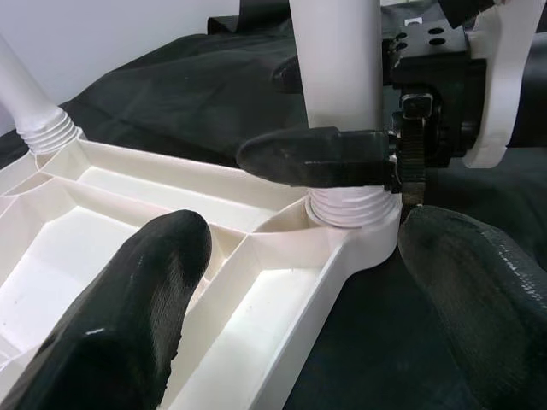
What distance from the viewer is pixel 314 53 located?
14.0 cm

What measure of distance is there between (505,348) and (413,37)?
0.413 feet

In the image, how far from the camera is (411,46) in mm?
136

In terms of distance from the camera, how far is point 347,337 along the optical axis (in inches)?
7.03

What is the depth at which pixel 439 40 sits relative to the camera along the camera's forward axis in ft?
0.450

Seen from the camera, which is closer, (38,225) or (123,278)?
(123,278)

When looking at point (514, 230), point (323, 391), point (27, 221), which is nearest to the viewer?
point (323, 391)

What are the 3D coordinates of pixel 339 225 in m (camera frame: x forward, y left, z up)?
(0.185, -0.035, -0.011)

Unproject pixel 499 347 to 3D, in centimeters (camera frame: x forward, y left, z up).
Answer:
(6.2, -4.1, -2.6)

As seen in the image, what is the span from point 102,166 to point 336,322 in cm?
27.0

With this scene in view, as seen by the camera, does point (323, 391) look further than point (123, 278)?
Yes

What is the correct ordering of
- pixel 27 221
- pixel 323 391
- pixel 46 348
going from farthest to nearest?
pixel 27 221 > pixel 323 391 > pixel 46 348

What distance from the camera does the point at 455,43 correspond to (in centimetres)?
13.0

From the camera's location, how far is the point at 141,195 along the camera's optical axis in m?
0.291

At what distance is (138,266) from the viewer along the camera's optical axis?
0.067 metres

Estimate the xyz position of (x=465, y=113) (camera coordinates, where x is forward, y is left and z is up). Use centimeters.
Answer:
(13.9, -7.7, 3.8)

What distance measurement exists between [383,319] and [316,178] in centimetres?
9.6

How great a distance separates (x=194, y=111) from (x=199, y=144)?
3.31 inches

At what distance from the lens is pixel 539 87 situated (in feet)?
0.414

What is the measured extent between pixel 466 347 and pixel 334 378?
106 millimetres

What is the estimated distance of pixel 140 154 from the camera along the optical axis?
0.291 m

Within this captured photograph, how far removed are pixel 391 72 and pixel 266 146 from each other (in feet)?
0.191

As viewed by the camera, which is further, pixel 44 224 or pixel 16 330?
pixel 44 224
